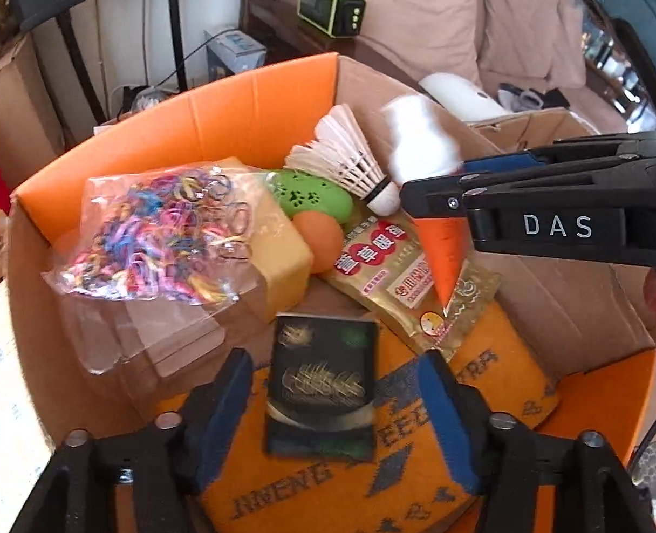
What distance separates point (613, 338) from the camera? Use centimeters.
Approx. 14.8 centimeters

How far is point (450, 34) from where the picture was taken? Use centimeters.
Approx. 66.5 centimeters

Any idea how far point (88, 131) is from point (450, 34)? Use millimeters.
Approx. 933 millimeters

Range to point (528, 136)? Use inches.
Approx. 12.6 inches

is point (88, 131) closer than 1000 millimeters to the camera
Yes

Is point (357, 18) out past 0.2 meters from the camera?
Yes

